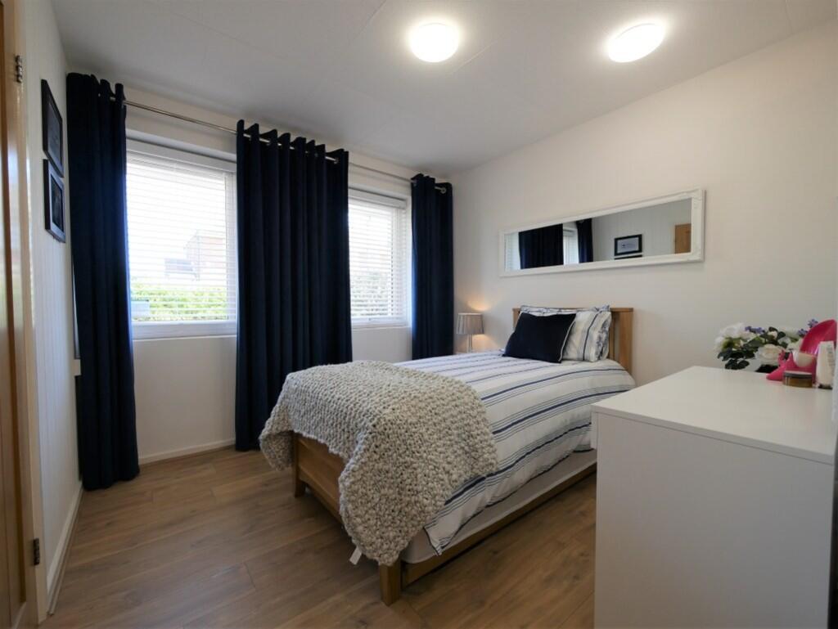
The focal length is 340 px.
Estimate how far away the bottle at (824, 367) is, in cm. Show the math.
Endpoints: (827, 341), (825, 388)
Physical span ≈ 15.2 cm
Span in pixels = sqrt((827 - 825)^2 + (388 - 341)^2) = 47 px
Depth = focal length * physical span / span in pixels = 340 * 15.2 / 47 = 110.0 cm
